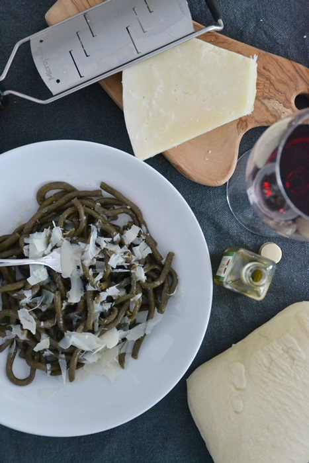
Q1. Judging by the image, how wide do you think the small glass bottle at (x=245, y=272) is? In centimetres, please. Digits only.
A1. 3.7

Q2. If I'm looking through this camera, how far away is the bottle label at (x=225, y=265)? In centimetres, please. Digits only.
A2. 57.7

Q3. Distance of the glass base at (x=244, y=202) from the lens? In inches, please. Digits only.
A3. 23.4

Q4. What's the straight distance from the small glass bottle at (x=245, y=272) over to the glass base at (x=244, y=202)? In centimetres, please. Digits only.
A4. 7.0

